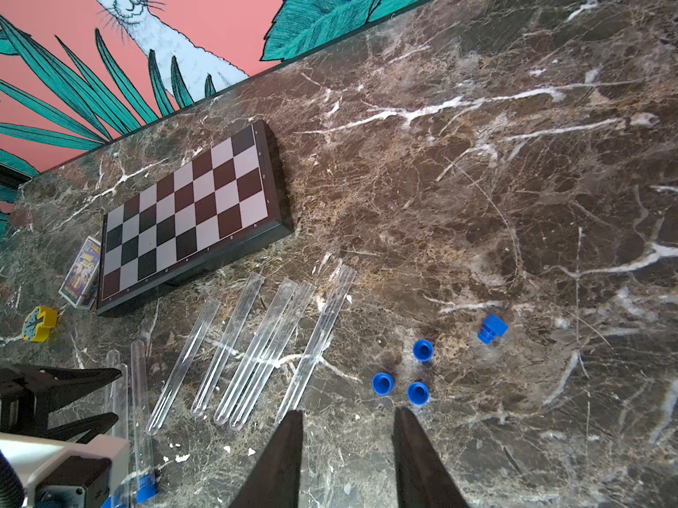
<question>how much further forward from the fingertips to the blue stopper seen at (419, 390)
Round it. Reply in plain English.</question>
<answer>Looking down the gripper's axis, the fingertips are behind the blue stopper seen at (419, 390) by 0.10 meters.</answer>
<question>Please find the distance between the test tube seen at (210, 307) and the gripper's fingertips. Round it. Reply in plain English.</question>
<answer>Right now, the test tube seen at (210, 307) is 0.29 meters from the gripper tips.</answer>
<question>how far ahead along the gripper direction is the chessboard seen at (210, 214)
Round it. Reply in plain English.</question>
<answer>The gripper's remaining advance to be level with the chessboard is 0.26 meters.</answer>
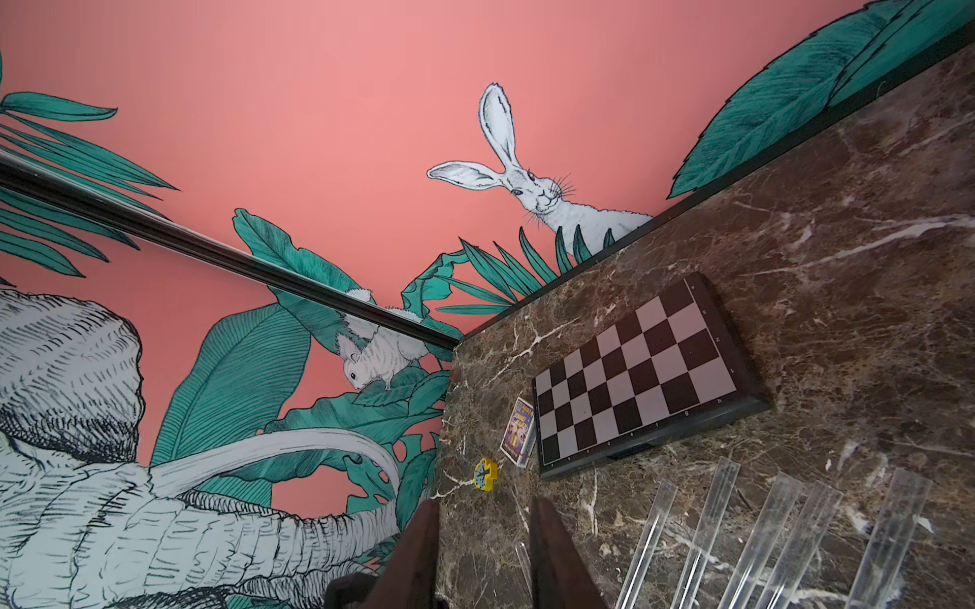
<question>how much further forward from the fingertips to the chessboard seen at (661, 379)
Round it. Reply in plain English.</question>
<answer>Looking down the gripper's axis, the fingertips are behind the chessboard by 0.24 meters.</answer>
<question>Please find the distance between the test tube seen at (658, 514) and the gripper's fingertips. Round it. Reply in plain English.</question>
<answer>Right now, the test tube seen at (658, 514) is 0.34 meters from the gripper tips.</answer>
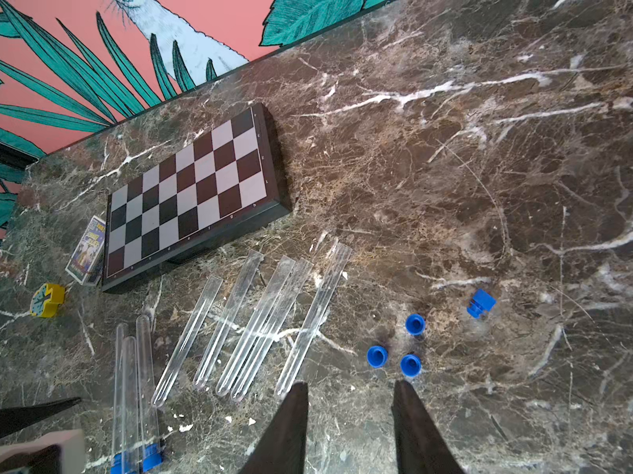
<question>how much further forward from the fingertips to the test tube seen at (211, 288)
Round it. Reply in plain English.</question>
<answer>Looking down the gripper's axis, the fingertips are behind the test tube seen at (211, 288) by 0.20 meters.</answer>
<question>Please find the distance between the chessboard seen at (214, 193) and the gripper's fingertips. Round it. Reply in plain English.</question>
<answer>Right now, the chessboard is 0.30 meters from the gripper tips.</answer>
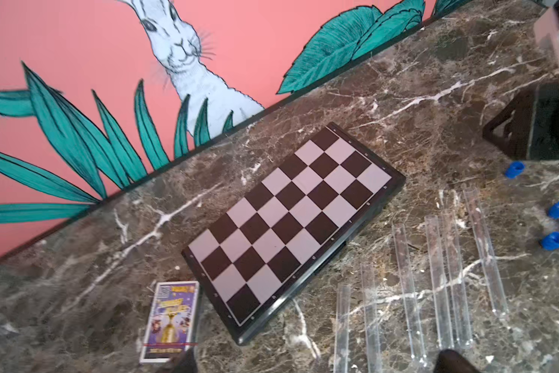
<question>how much further forward from the fingertips to the chessboard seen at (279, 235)
Round it. Reply in plain English.</question>
<answer>Looking down the gripper's axis, the fingertips are behind the chessboard by 0.22 meters.</answer>
<question>Please find the distance between the test tube seen at (371, 317) and the gripper's fingertips. Round it. Reply in plain English.</question>
<answer>Right now, the test tube seen at (371, 317) is 0.22 meters from the gripper tips.</answer>
